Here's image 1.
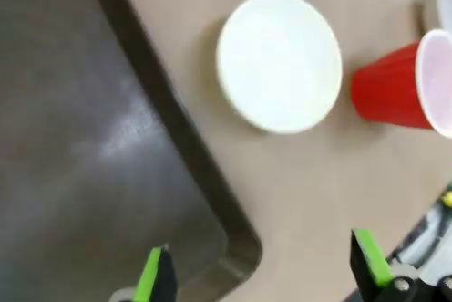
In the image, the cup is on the right.
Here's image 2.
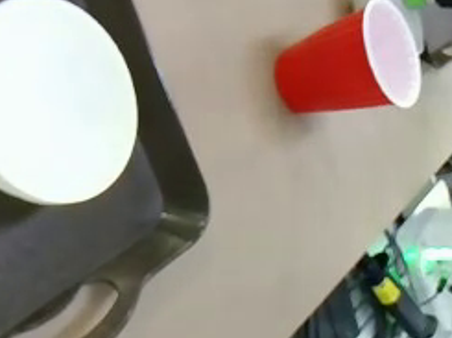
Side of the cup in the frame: right.
